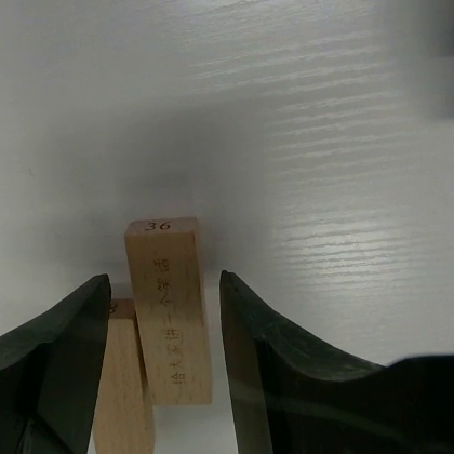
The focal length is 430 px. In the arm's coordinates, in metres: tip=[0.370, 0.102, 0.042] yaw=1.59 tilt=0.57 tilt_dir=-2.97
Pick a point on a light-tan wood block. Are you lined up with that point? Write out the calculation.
Light-tan wood block: pixel (161, 245)
Where the gripper would land: (165, 280)
Gap right in the picture ≈ -0.001 m
Gap up in the picture ≈ 0.013 m
Picture right, in the arm's axes = (cos(yaw), sin(yaw)) = (cos(1.59), sin(1.59)) = (-0.019, 1.000)
Picture up, in the arm's axes = (-sin(yaw), cos(yaw)) = (-1.000, -0.019)
Move = gap right × picture right + gap up × picture up = -0.001 × (-0.019, 1.000) + 0.013 × (-1.000, -0.019) = (-0.013, -0.001) m
New position = tip + move = (0.370, 0.102) + (-0.013, -0.001) = (0.357, 0.101) m
Distance to move = √((-0.013)² + (-0.001)²) = 0.013 m
Lined up (within 0.02 m)? 0.013 < 0.02, so yes
